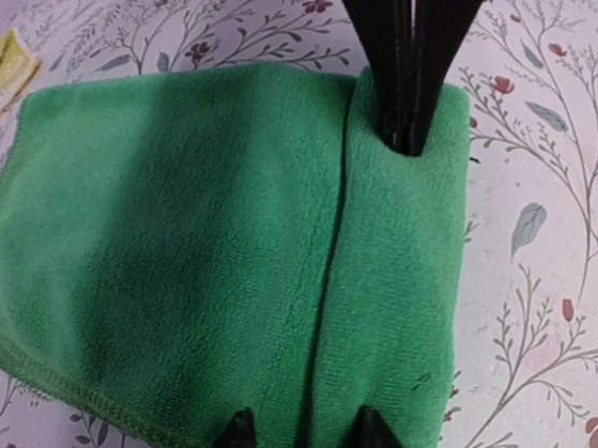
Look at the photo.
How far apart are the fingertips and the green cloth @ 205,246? 0.067 m
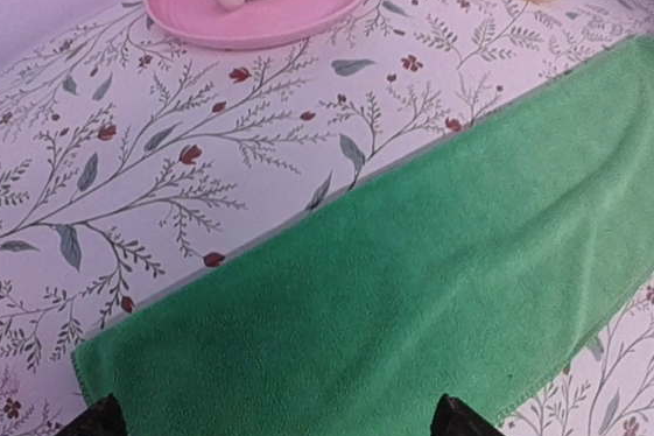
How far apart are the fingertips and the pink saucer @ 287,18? 0.293 m
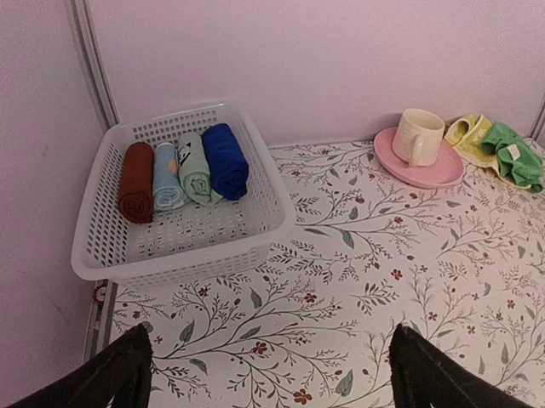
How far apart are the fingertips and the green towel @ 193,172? 0.369 m
